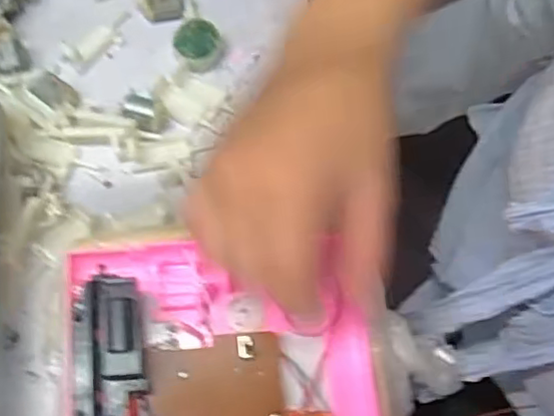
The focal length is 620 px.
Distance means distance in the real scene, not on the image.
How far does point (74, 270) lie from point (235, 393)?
0.113 m

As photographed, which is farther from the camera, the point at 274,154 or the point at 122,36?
the point at 122,36

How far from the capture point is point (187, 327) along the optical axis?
34.1 cm

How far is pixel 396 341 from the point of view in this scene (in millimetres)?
362

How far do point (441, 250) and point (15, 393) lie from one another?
294mm

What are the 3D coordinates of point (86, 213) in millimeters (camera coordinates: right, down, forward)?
(-123, 3, 391)

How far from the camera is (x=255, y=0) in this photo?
1.541ft

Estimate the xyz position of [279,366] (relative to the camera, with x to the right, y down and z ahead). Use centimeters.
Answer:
(0.1, 8.7, 33.8)

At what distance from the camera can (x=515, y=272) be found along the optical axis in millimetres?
327

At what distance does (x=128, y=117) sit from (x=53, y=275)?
4.48 inches

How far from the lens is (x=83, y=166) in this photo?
0.405 metres

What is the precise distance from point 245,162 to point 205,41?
18.8cm

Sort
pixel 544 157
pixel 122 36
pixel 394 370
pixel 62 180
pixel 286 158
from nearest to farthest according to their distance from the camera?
pixel 286 158
pixel 544 157
pixel 394 370
pixel 62 180
pixel 122 36

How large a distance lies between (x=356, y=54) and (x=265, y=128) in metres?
0.050

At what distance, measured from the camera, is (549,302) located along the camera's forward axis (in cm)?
31.6

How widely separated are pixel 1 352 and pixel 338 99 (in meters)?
0.244

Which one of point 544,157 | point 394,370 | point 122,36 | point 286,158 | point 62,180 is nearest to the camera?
point 286,158

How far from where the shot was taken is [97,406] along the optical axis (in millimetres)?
305

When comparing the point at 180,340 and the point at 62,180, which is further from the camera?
the point at 62,180

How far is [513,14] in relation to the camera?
79.3 centimetres

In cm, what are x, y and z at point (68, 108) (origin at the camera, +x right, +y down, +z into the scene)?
(-13.8, -6.6, 40.5)

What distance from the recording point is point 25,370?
35.5cm
